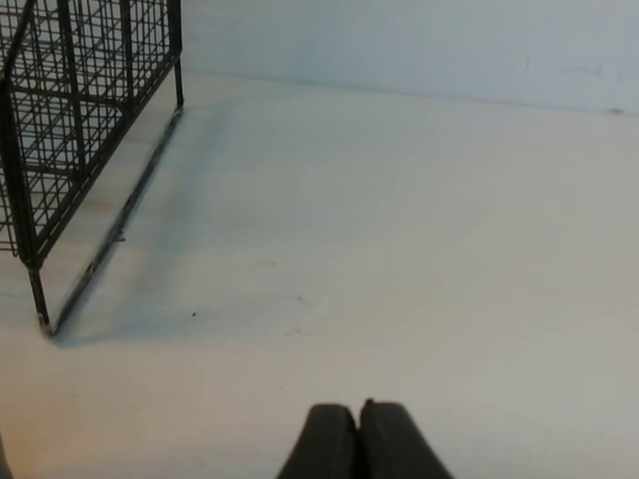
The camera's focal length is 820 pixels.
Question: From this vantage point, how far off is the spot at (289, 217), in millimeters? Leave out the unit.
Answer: 451

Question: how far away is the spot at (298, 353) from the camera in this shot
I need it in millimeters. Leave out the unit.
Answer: 364

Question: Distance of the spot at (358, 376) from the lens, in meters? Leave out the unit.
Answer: 0.352

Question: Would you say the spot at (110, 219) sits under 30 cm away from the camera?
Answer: no

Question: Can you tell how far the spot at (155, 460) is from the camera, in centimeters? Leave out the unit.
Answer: 31.3

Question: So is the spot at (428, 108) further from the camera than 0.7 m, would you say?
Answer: no

